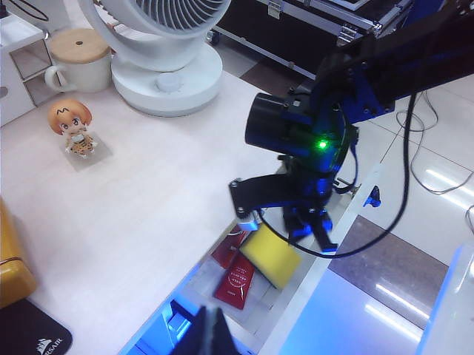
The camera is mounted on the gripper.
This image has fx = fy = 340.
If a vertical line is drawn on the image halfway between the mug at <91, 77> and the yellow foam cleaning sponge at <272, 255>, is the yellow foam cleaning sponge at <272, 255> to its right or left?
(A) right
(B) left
(A)
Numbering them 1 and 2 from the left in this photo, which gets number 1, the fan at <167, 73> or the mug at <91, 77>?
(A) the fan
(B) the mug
(B)
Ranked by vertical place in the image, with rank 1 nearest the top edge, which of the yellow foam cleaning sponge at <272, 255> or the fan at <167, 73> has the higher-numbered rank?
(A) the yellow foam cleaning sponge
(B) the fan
(A)
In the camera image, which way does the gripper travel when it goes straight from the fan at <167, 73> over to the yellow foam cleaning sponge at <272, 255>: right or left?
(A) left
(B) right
(B)
